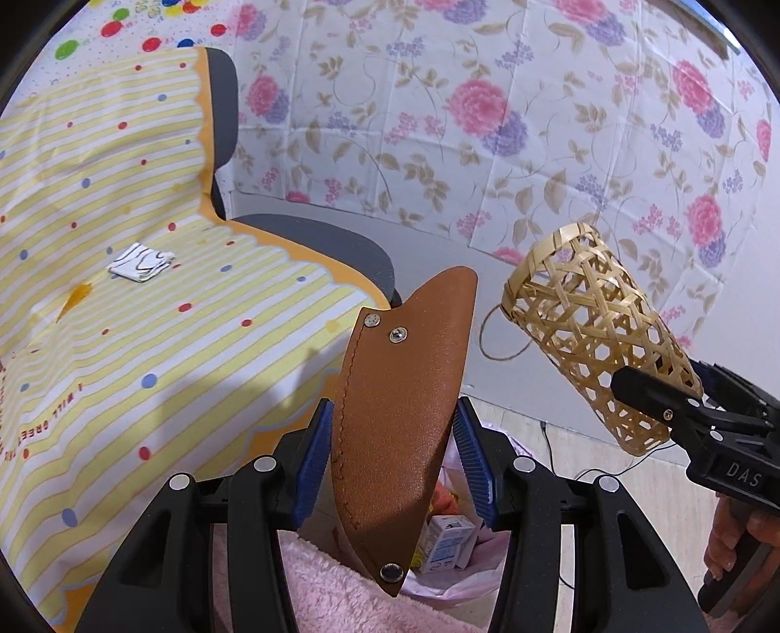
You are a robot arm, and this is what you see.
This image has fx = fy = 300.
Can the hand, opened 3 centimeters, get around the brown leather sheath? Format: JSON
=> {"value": false}
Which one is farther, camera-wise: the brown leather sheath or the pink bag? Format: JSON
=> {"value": "pink bag"}
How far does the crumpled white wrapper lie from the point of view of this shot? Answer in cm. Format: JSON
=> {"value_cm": 30.8}
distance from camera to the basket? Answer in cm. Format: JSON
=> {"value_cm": 13.2}
